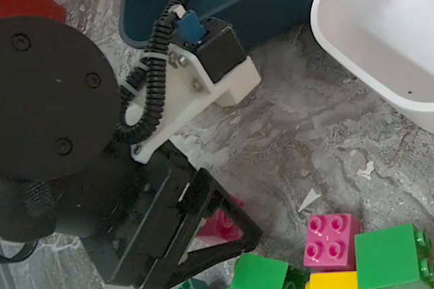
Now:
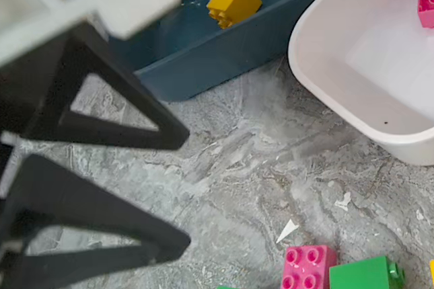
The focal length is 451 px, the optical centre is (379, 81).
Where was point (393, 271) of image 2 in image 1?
[421, 239]
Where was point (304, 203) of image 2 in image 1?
[326, 172]
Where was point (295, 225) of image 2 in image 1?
[317, 194]
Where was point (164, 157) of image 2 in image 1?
[182, 127]
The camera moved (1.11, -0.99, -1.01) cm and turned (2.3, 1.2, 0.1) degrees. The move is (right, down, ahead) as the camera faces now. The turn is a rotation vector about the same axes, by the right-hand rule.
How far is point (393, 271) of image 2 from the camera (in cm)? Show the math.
Same point in image 1: (421, 239)
Lens distortion: small, but non-square pixels can throw off triangulation
Depth ≈ 27.8 cm
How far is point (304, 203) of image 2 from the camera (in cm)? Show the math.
Same point in image 1: (326, 172)
Lens distortion: small, but non-square pixels can throw off triangulation
Depth ≈ 35.4 cm
